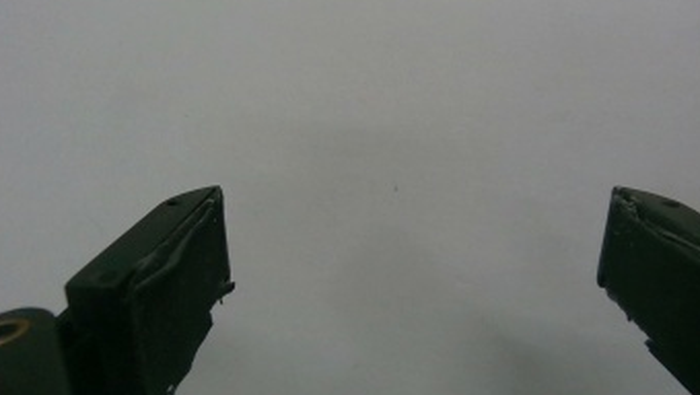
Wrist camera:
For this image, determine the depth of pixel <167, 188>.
167 mm or so.

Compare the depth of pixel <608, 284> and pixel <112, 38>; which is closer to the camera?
That would be pixel <608, 284>.

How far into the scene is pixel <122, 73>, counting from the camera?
Depth: 205 mm.

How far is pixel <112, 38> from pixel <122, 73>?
Best guess: 30 mm.

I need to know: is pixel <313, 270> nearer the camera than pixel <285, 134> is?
Yes.

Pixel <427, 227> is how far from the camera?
Looks like 149 mm.

